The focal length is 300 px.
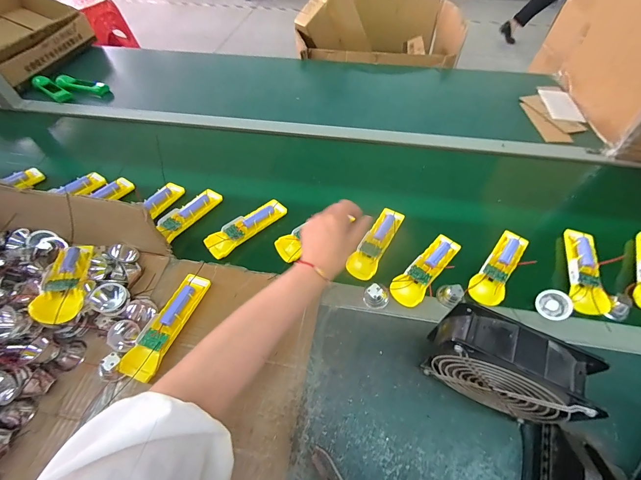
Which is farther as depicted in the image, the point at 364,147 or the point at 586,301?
the point at 364,147

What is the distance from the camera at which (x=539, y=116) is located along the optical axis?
0.734m

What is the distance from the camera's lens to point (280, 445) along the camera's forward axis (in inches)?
14.02

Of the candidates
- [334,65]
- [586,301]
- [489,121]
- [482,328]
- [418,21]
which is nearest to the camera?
[482,328]

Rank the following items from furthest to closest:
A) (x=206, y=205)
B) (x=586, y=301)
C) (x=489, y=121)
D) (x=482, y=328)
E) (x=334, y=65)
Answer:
(x=334, y=65), (x=489, y=121), (x=206, y=205), (x=586, y=301), (x=482, y=328)

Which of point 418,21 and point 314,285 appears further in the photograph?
point 418,21

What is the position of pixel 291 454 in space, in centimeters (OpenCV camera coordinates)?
(-3.4, 25.5, 35.2)

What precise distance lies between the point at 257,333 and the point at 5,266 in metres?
0.375

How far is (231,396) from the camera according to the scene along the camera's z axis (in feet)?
0.949

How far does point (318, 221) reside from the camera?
0.387m

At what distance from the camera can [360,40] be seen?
1076 mm

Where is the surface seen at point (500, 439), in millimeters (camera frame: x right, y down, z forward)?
(223, 247, 368)

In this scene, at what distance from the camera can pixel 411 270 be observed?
48.2 cm

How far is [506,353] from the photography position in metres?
0.295

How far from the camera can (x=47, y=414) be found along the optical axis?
1.151 feet

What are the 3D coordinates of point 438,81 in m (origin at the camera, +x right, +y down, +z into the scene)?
(0.346, -0.466, 0.870)

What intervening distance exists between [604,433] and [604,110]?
0.678 meters

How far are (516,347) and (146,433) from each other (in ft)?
1.086

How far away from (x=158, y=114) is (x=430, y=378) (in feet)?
2.734

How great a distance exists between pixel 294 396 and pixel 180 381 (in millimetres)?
171

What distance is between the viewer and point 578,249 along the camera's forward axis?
19.96 inches

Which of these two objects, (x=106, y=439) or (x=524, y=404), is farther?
(x=524, y=404)

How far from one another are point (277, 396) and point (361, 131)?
2.068ft
